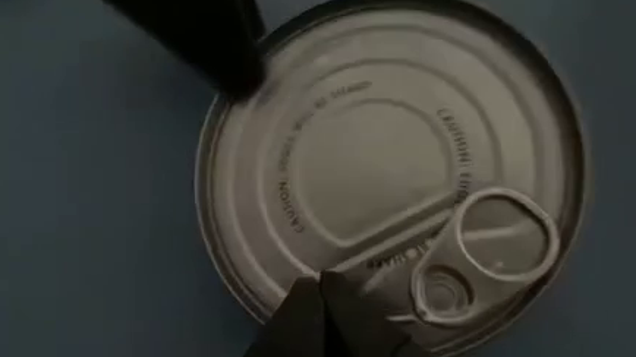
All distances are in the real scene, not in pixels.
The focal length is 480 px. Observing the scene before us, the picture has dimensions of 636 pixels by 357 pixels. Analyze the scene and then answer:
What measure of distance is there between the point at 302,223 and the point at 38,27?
164 millimetres

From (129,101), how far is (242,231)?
0.09 meters

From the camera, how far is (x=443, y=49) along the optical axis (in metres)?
0.12

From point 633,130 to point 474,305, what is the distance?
0.329 feet

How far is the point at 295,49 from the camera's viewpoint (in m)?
0.13

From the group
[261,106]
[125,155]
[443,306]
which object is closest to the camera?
[443,306]

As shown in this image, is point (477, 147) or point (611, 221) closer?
point (477, 147)

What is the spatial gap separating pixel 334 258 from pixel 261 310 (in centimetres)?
2.1

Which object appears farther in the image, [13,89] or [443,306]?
[13,89]

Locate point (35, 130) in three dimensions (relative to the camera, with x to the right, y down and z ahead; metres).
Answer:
(-0.100, -0.017, 0.161)

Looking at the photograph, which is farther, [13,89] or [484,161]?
[13,89]

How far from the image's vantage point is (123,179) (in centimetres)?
14.8

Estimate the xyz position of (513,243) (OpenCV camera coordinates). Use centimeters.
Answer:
(4.2, 1.4, 10.7)

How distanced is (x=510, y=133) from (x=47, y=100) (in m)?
0.16

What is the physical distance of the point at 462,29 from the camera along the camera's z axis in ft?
0.40

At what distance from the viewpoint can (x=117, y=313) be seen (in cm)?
11.6

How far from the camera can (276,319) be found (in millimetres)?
78

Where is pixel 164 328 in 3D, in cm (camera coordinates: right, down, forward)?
(-3.8, 3.7, 11.3)

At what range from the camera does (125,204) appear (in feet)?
0.46

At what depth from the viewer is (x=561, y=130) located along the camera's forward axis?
11.8 centimetres

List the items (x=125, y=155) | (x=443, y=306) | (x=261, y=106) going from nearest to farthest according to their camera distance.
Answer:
(x=443, y=306)
(x=261, y=106)
(x=125, y=155)

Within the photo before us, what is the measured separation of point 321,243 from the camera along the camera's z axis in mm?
113

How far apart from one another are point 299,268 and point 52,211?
8.3cm
